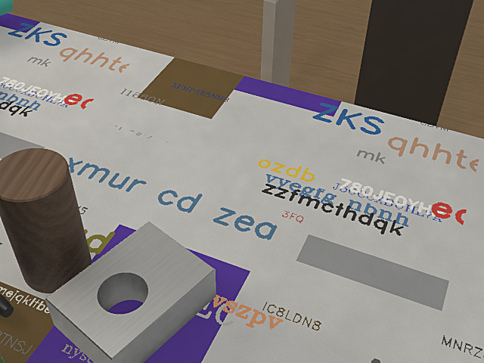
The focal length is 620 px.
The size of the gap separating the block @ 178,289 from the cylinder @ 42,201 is 0.010 m.
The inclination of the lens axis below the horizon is 44°.
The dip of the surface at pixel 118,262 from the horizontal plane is 0°.
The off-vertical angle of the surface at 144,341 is 0°.
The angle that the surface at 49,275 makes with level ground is 90°.
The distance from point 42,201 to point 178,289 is 0.073 m.
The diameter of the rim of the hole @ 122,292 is 0.023 m.
